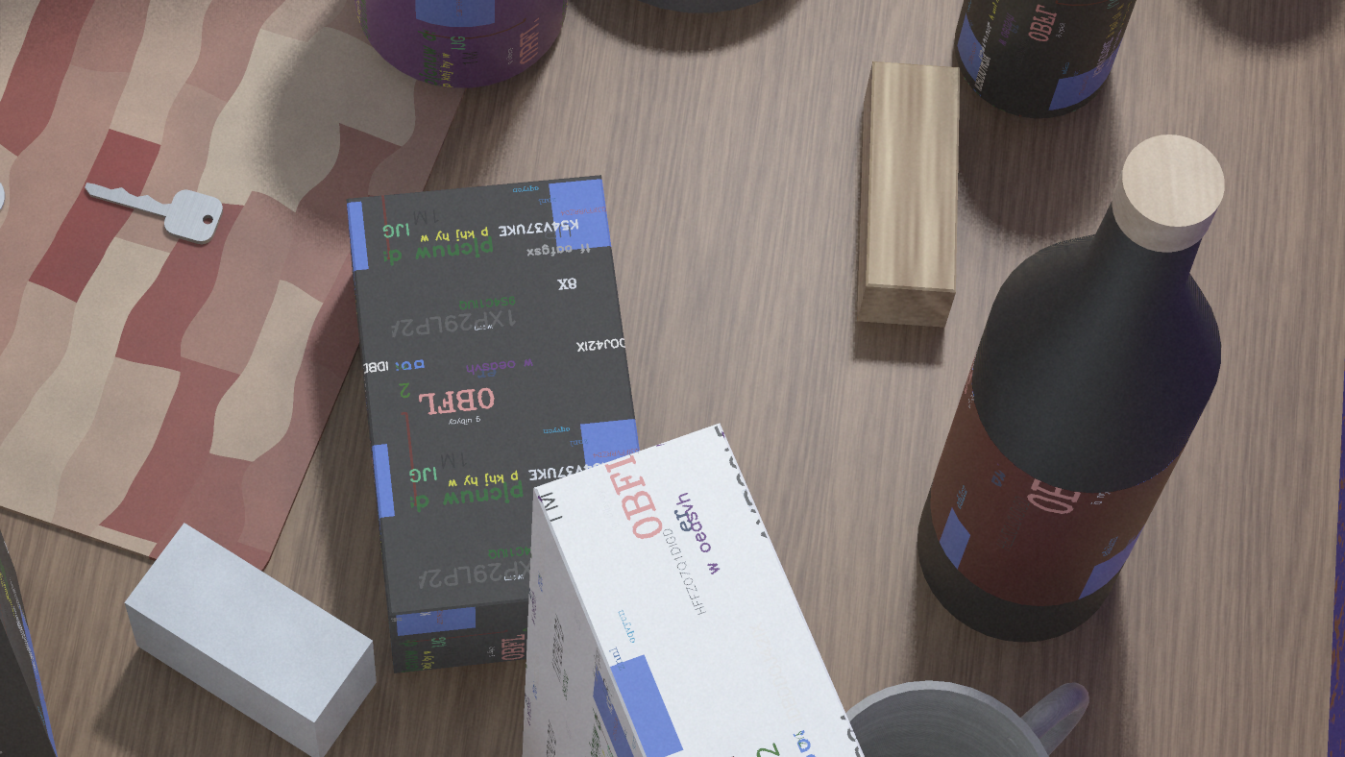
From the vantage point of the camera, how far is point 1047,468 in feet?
3.511

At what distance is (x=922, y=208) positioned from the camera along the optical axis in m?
1.250

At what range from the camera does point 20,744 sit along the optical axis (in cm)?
114.2

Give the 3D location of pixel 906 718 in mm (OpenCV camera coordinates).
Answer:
(81, 117, 1137)

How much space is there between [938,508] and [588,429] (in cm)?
12.8

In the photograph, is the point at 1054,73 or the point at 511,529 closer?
the point at 511,529

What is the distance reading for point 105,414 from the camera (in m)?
1.231

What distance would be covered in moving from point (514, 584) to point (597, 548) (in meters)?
0.210

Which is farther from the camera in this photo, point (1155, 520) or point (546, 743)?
point (1155, 520)

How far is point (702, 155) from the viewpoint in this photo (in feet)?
4.236

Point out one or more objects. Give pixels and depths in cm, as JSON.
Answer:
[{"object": "bottle", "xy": [1077, 406], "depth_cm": 103.7}]

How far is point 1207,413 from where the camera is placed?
49.55 inches

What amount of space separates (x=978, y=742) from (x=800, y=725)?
0.234 meters

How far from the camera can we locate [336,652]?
1.150 meters

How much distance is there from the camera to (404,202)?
3.941ft

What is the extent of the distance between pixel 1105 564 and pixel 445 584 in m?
0.231

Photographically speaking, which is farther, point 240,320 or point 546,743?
point 240,320

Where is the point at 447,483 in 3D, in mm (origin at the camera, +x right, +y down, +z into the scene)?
(-79, 37, 1158)
